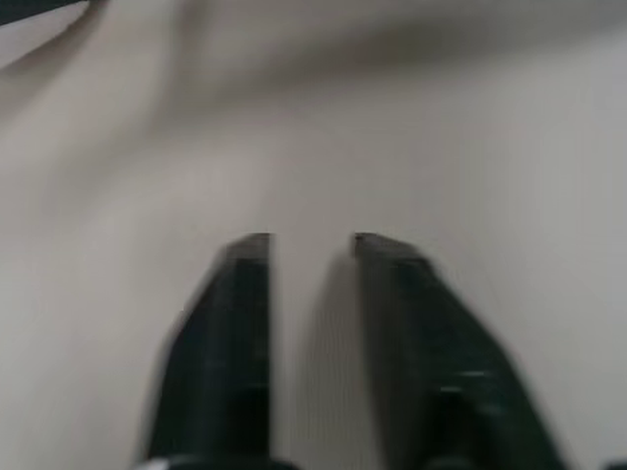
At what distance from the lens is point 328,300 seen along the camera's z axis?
0.103 meters

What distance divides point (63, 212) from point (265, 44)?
0.068m

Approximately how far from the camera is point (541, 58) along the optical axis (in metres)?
0.110

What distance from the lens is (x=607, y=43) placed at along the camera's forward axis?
0.108 metres

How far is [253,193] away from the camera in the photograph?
117 millimetres

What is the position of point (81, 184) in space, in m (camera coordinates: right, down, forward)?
(-0.061, -0.013, 0.134)

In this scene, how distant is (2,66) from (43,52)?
13mm

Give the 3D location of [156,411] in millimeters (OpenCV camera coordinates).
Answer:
(-19, 22, 65)

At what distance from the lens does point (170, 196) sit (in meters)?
0.124

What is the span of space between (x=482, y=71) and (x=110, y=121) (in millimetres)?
93

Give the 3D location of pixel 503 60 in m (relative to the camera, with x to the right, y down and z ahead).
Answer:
(0.039, -0.037, 0.111)

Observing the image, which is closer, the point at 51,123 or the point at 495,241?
the point at 495,241

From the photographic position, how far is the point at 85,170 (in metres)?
0.135

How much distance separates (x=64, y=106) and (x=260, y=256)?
92 millimetres

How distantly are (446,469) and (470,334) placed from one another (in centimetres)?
2.0

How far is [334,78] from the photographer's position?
11.8 cm

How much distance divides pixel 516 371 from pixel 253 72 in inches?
3.44

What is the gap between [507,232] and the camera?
0.329ft

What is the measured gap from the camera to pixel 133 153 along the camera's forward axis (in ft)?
0.431

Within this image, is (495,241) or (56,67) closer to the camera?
(495,241)
